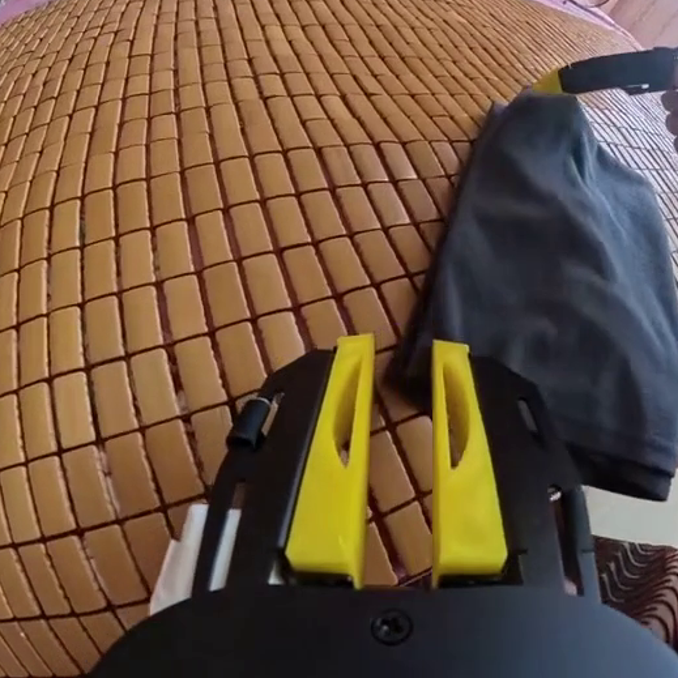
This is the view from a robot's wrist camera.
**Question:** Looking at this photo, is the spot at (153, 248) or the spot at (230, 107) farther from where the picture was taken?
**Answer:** The spot at (230, 107)

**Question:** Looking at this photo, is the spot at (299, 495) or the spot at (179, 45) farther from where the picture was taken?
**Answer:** The spot at (179, 45)

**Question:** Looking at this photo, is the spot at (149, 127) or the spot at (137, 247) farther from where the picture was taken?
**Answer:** The spot at (149, 127)

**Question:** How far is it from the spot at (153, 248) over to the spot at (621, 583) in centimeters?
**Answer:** Approximately 44.8 cm

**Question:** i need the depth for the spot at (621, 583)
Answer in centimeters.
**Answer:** Approximately 21.6 cm

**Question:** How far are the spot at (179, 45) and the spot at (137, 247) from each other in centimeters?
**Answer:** Approximately 26.7 cm

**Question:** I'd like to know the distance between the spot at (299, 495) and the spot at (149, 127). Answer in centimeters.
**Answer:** Approximately 30.2 cm

